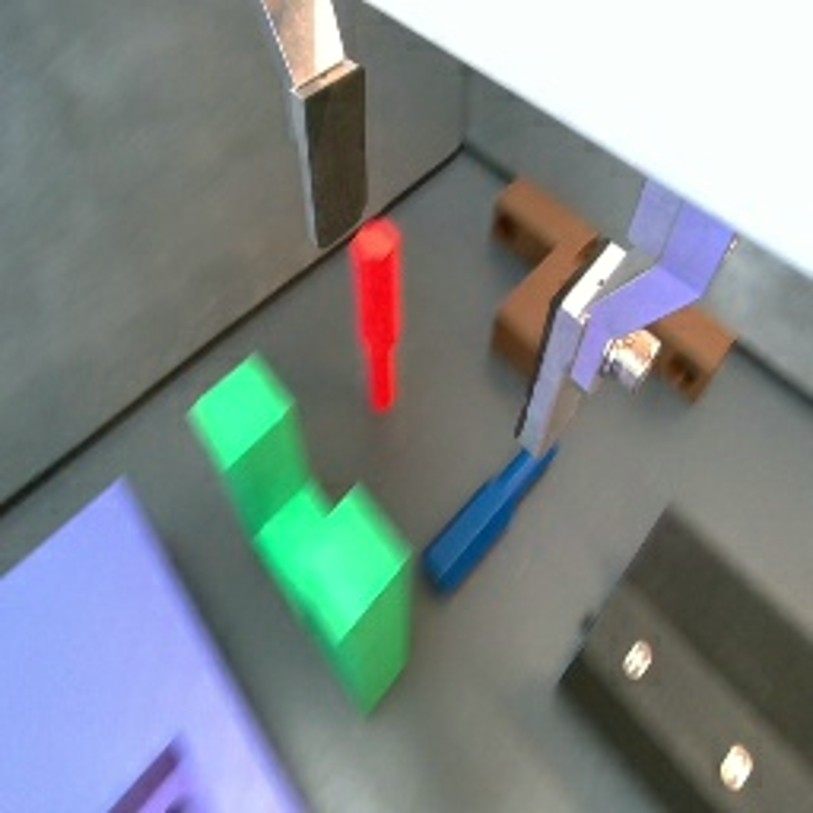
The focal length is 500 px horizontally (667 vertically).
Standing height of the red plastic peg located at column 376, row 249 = 0.100 m
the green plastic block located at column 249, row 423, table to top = 0.099 m
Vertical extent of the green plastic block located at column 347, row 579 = 0.099 m
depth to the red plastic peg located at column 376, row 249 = 0.252 m
